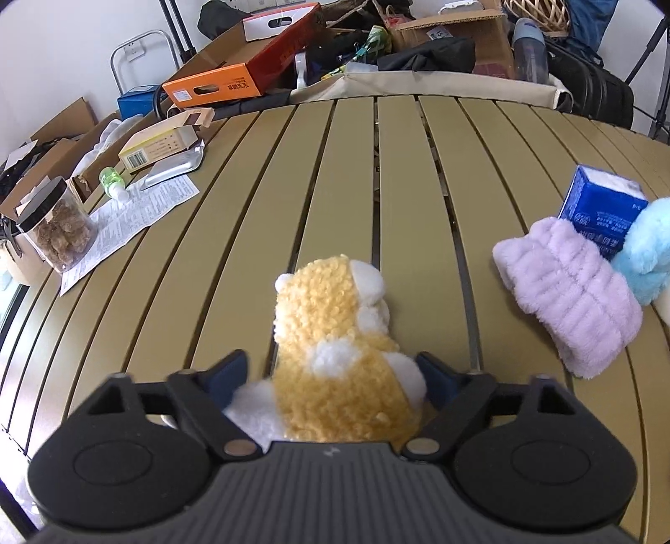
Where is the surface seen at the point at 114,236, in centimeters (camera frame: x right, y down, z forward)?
(-25.9, -5.1, 30.0)

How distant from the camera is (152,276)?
247mm

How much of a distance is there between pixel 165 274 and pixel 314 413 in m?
0.207

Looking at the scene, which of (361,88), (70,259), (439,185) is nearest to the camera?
(439,185)

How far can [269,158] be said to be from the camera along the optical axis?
1.108ft

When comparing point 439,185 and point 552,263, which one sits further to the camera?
point 439,185

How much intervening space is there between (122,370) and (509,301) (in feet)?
0.923

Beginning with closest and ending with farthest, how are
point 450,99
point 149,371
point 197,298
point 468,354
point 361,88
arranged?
1. point 468,354
2. point 149,371
3. point 197,298
4. point 450,99
5. point 361,88

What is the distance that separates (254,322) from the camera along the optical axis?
0.202 metres

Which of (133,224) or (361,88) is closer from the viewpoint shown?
(133,224)

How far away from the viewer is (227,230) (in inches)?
10.42

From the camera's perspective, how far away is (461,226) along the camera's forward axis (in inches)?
8.85

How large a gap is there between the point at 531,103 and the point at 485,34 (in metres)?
0.182

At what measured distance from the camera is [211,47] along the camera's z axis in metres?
0.543

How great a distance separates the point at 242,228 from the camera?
0.262m

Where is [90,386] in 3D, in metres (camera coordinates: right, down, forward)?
(-0.197, 0.086, 0.185)

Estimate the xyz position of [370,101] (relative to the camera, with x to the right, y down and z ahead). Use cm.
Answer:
(5.3, -25.7, 39.7)

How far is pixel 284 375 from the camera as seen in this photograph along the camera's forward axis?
0.115 meters

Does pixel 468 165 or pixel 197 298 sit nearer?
pixel 197 298

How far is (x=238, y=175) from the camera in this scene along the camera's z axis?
1.055ft

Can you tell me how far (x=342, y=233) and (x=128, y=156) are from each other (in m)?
0.378

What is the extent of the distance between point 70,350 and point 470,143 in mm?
462

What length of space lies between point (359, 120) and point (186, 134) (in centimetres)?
24.8
